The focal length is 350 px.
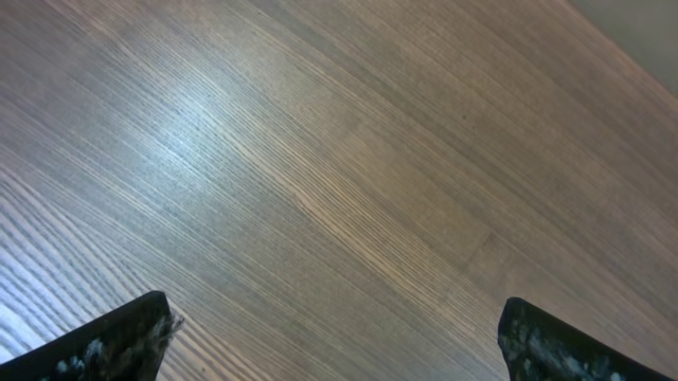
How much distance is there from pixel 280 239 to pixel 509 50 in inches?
12.20

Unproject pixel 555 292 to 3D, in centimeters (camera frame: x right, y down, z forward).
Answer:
(20.9, 9.8, 33.0)

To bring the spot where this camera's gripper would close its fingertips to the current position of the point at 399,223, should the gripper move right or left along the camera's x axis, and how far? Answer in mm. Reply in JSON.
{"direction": "right", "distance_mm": 55}

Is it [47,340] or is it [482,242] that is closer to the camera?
[47,340]

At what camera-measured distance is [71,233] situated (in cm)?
26.3

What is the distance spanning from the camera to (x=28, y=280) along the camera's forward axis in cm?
25.3

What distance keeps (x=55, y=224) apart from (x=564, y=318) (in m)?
0.450

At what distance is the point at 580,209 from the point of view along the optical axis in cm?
34.9

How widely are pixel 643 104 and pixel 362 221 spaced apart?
1.176 ft

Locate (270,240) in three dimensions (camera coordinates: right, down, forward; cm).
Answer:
(-5.8, 4.1, 28.9)

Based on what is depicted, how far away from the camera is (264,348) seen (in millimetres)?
275

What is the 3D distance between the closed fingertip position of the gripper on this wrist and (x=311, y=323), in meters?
0.205

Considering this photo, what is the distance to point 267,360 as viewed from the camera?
0.899 ft

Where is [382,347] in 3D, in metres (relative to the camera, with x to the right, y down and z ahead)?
(0.037, 0.133, 0.292)

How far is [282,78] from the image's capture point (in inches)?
12.34

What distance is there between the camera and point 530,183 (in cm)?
34.4

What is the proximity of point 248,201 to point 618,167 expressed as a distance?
38.7 cm

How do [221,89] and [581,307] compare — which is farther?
[581,307]

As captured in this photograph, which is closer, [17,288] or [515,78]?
[17,288]

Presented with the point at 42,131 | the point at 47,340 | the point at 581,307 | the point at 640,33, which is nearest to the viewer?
the point at 47,340

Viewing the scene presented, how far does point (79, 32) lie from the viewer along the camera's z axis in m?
0.287

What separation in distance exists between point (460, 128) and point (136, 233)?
304 millimetres

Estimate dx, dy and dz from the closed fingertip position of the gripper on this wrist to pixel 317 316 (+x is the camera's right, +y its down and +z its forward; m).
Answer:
(-0.018, 0.071, 0.191)

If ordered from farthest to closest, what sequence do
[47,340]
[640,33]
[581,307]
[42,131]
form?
[640,33], [581,307], [42,131], [47,340]

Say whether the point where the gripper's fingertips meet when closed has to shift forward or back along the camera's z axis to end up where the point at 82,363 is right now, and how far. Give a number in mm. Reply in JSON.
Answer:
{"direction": "back", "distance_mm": 32}

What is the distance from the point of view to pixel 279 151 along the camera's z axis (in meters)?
0.302

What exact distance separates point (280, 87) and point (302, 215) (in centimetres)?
11.8
